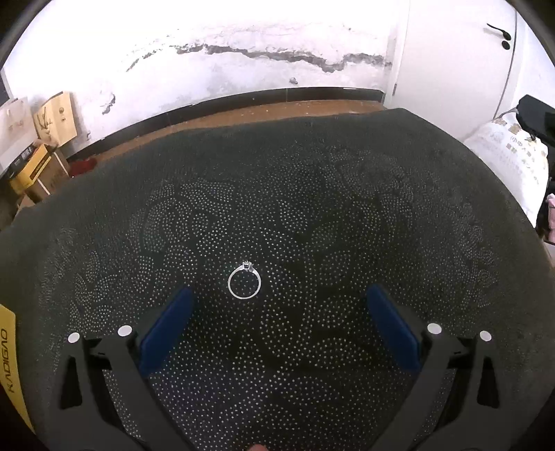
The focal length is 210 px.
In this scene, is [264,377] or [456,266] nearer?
[264,377]

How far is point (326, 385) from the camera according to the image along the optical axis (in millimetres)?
82

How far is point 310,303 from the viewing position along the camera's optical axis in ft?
0.360

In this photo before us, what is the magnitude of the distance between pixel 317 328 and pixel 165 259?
0.337 feet

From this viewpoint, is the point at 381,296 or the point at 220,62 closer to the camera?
the point at 381,296

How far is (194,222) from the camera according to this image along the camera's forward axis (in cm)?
14.2

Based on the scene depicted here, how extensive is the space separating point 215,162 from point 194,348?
0.151 metres

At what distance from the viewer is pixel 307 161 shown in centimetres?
18.1

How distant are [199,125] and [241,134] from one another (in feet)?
3.682

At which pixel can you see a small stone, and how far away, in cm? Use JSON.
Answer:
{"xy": [244, 281], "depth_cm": 11.8}

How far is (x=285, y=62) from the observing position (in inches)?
41.61

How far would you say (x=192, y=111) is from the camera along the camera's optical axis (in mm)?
1134

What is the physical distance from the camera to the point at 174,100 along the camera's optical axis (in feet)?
3.420

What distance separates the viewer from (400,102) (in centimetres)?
119.5

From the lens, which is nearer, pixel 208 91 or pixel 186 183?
pixel 186 183

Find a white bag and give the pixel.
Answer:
(513,163)

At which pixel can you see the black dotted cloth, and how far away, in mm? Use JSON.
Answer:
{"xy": [347, 215], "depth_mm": 145}

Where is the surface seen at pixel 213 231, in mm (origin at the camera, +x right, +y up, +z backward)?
(-43, -5, -138)

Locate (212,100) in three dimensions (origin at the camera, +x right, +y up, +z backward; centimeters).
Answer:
(-40.8, 77.8, -112.3)
